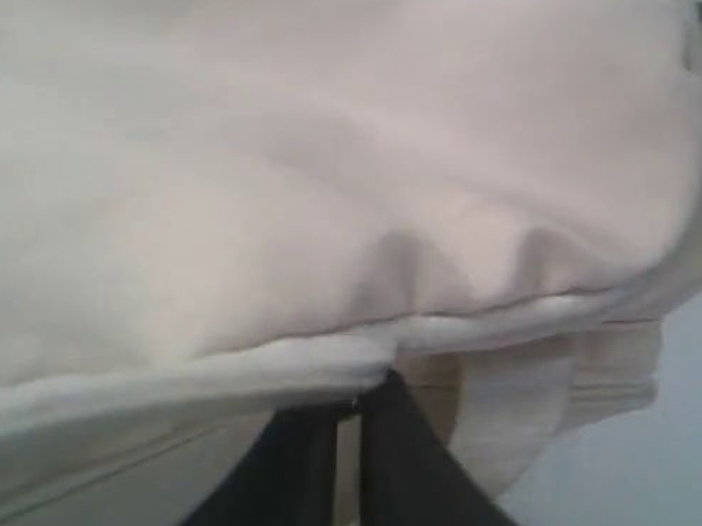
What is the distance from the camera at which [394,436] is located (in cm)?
9.3

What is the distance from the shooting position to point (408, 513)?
0.251 ft

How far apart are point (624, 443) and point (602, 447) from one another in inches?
0.69

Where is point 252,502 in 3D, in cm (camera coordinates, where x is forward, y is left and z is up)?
(7.7, 1.1, -2.6)

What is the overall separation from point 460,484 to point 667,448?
40.5 cm

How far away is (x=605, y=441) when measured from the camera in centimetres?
41.3

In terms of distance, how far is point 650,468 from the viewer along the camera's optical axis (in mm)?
428

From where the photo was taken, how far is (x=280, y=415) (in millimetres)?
98

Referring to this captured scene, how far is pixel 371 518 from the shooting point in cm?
9.1

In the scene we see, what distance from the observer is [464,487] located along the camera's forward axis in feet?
0.27

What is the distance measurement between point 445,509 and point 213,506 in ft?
0.08

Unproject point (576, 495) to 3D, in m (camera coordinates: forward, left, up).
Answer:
(0.401, -0.127, -0.131)

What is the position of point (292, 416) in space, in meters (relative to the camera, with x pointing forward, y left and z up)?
(0.097, 0.008, -0.021)

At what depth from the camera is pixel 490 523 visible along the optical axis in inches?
2.96

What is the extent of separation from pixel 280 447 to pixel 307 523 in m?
0.01

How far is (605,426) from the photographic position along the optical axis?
1.358 ft

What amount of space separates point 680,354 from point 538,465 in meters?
0.13
